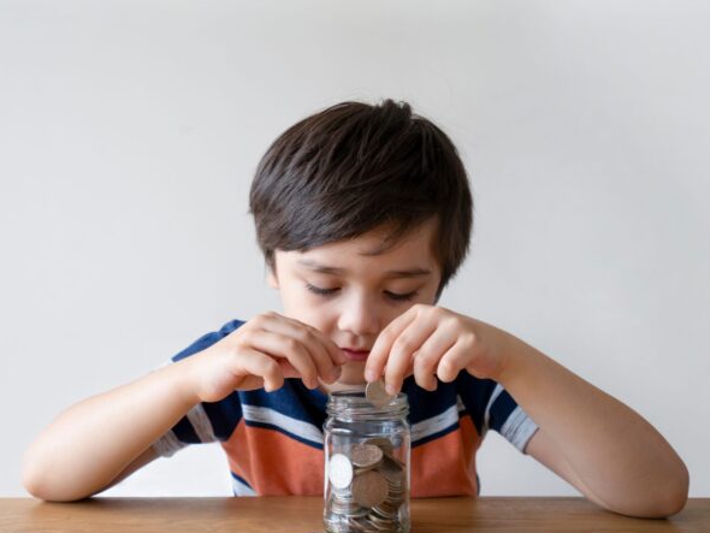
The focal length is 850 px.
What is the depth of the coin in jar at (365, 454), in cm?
84.1
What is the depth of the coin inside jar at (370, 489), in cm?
83.6
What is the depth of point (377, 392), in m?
0.889
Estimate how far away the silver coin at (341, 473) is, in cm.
84.5
